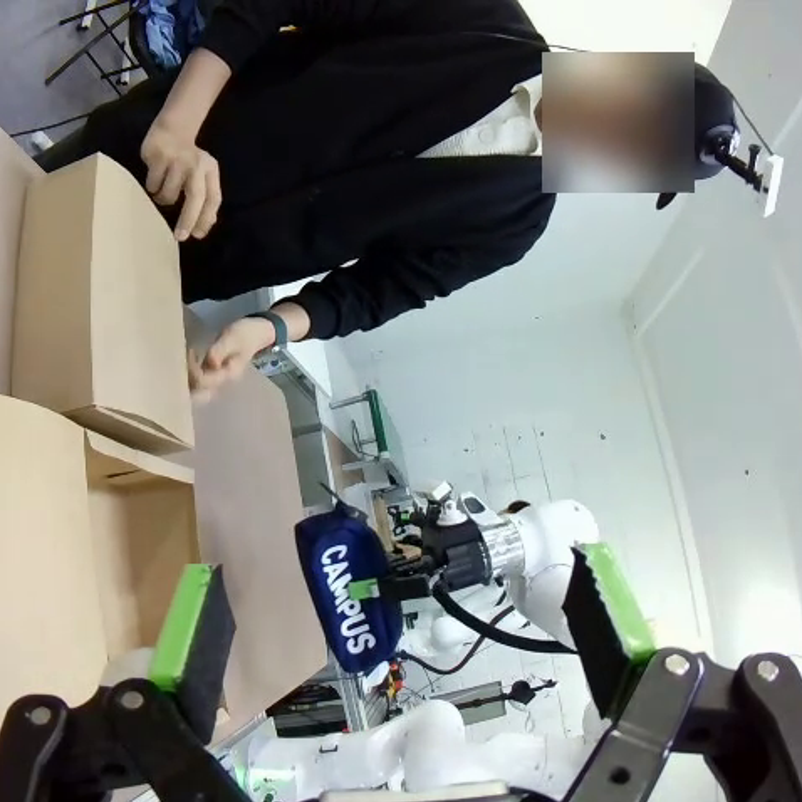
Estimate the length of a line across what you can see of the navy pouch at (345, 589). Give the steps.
Physical size ~ 9.1 cm
Edge pixels: (312, 601), (380, 578)
Apparent size = sqrt((380 - 312)**2 + (601 - 578)**2) = 72 px
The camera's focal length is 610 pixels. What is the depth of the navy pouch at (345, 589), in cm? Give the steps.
Distance = focal length * physical size / apparent size = 610 * 9.1 / 72 = 77.1 cm
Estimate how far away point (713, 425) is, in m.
2.953
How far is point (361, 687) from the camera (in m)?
1.848
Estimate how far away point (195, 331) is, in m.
0.877
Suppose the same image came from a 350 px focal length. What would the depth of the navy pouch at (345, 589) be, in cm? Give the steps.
Distance = focal length * physical size / apparent size = 350 * 9.1 / 72 = 44.2 cm
